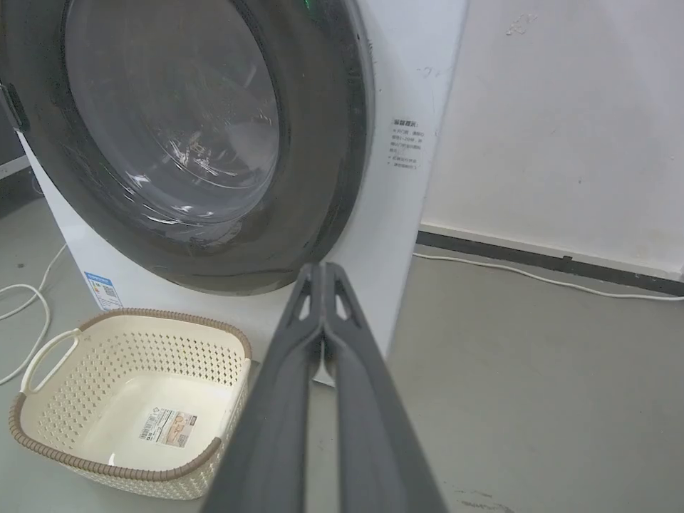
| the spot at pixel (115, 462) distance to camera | 50.9 cm |
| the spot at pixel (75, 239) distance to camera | 58.9 cm |
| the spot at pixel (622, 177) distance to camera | 79.7 cm |
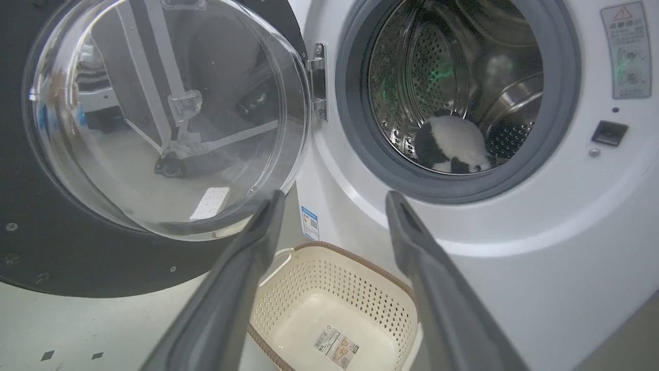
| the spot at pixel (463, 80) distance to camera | 64.2 cm |
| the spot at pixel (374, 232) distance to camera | 52.4 cm |
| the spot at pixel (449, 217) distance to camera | 40.1 cm |
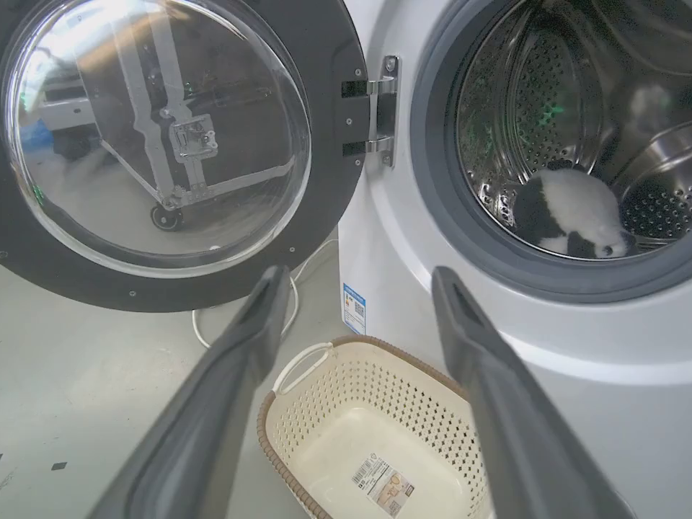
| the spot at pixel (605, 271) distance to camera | 34.3 cm |
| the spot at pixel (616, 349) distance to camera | 34.5 cm |
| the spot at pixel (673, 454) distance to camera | 31.7 cm |
